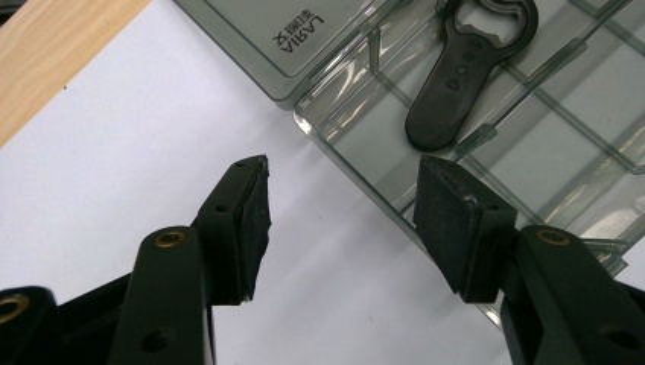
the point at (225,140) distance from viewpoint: 19.0cm.
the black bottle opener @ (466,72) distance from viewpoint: 16.1cm.
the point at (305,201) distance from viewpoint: 17.9cm.
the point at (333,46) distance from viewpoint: 16.5cm.
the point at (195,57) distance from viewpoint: 19.9cm.
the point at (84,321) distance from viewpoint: 6.5cm.
